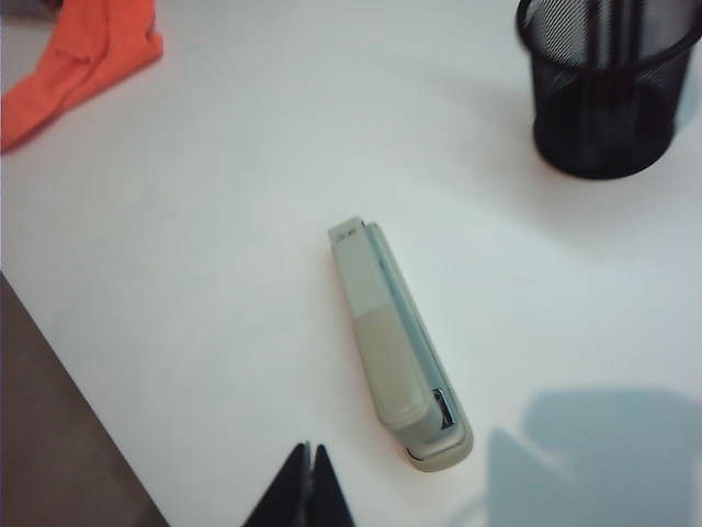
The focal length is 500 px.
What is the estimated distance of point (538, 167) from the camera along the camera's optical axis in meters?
0.331

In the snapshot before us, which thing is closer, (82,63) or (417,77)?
(417,77)

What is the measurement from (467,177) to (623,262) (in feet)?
0.371

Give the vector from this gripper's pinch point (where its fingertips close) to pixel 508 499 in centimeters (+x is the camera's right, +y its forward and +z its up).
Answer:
(8.6, 16.0, -8.4)

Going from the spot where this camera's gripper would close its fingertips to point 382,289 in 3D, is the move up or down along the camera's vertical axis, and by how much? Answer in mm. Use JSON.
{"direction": "up", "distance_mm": 22}

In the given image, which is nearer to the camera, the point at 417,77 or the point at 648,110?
the point at 648,110

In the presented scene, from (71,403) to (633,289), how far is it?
40.0 cm

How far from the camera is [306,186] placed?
394mm

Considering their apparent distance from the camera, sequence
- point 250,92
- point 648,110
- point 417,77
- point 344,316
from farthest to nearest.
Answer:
point 250,92 → point 417,77 → point 344,316 → point 648,110

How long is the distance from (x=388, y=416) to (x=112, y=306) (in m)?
0.283

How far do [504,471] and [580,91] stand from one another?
0.204 metres

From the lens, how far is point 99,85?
554 millimetres

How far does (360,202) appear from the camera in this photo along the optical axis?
1.211ft

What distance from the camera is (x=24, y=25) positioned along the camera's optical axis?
27.48 inches

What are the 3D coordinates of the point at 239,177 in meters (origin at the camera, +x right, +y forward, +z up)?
(-0.100, 0.425, 0.072)

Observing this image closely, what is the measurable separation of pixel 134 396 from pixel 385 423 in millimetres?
221

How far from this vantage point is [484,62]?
0.384 m

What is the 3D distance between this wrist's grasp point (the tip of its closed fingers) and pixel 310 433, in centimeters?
22.3

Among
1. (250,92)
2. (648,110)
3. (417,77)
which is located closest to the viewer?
(648,110)

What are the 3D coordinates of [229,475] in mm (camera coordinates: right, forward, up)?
(-80, 314, -134)

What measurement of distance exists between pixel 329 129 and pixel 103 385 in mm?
266

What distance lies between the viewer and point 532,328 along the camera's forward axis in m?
0.288

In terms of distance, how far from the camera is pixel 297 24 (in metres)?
0.485

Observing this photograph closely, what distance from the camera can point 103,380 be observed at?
0.382 meters

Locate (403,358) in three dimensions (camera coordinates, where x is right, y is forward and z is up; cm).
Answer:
(2.3, 24.8, -4.8)

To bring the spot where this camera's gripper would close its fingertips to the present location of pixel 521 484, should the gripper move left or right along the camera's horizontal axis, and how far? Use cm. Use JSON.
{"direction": "right", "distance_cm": 9.3}
